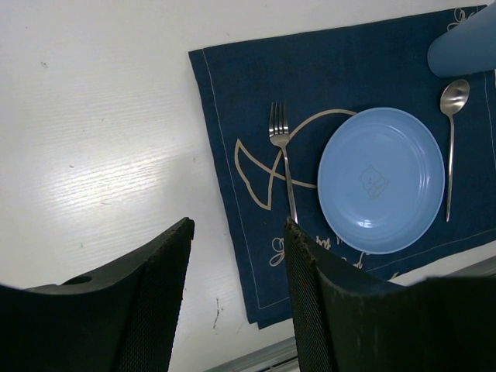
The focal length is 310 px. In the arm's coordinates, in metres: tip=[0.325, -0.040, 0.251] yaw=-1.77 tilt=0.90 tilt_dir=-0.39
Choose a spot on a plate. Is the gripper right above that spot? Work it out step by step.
Plate: pixel (381, 181)
Spot straight below the gripper: (200, 200)
Gap right in the image ≈ 0.257 m
Gap up in the image ≈ 0.027 m
Image right, in the arm's axes = (cos(yaw), sin(yaw)) = (cos(-1.77), sin(-1.77)) = (-0.198, -0.980)
Image up, in the arm's axes = (-sin(yaw), cos(yaw)) = (0.980, -0.198)
Move = gap right × image right + gap up × image up = 0.257 × (-0.198, -0.980) + 0.027 × (0.980, -0.198) = (-0.024, -0.257) m
New position = tip + move = (0.325, -0.040) + (-0.024, -0.257) = (0.301, -0.297) m
Distance to move = √((-0.024)² + (-0.257)²) = 0.258 m
Lined up (within 0.02 m)? 0.258 ≥ 0.02, so no
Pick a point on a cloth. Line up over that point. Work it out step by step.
Cloth: pixel (329, 74)
Spot straight below the gripper: (200, 200)
Gap right in the image ≈ 0.171 m
Gap up in the image ≈ 0.171 m
Image right, in the arm's axes = (cos(yaw), sin(yaw)) = (cos(-1.77), sin(-1.77)) = (-0.198, -0.980)
Image up, in the arm's axes = (-sin(yaw), cos(yaw)) = (0.980, -0.198)
Move = gap right × image right + gap up × image up = 0.171 × (-0.198, -0.980) + 0.171 × (0.980, -0.198) = (0.134, -0.201) m
New position = tip + move = (0.325, -0.040) + (0.134, -0.201) = (0.459, -0.241) m
Distance to move = √(0.134² + (-0.201)²) = 0.242 m
Already lined up (within 0.02 m)? 0.242 ≥ 0.02, so no
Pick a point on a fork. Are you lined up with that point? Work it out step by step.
Fork: pixel (277, 120)
Spot straight below the gripper: (200, 200)
Gap right in the image ≈ 0.097 m
Gap up in the image ≈ 0.104 m
Image right, in the arm's axes = (cos(yaw), sin(yaw)) = (cos(-1.77), sin(-1.77)) = (-0.198, -0.980)
Image up, in the arm's axes = (-sin(yaw), cos(yaw)) = (0.980, -0.198)
Move = gap right × image right + gap up × image up = 0.097 × (-0.198, -0.980) + 0.104 × (0.980, -0.198) = (0.083, -0.116) m
New position = tip + move = (0.325, -0.040) + (0.083, -0.116) = (0.408, -0.156) m
Distance to move = √(0.083² + (-0.116)²) = 0.143 m
Lined up (within 0.02 m)? 0.143 ≥ 0.02, so no
